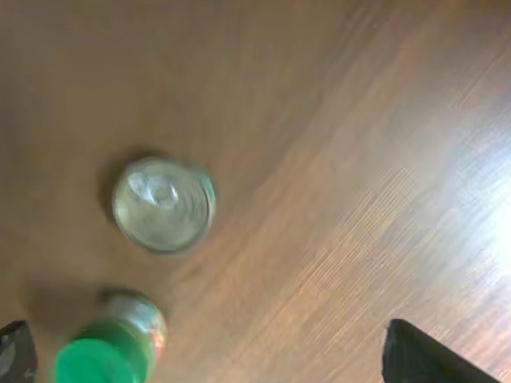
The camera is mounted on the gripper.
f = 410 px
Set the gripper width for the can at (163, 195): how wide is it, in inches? Close to 3.1in.
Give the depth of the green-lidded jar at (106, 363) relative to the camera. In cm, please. That's 29.0cm.
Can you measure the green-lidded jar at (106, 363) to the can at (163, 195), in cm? About 12.9cm, straight-line.
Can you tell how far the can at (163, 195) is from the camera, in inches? I'd estimate 12.4in.
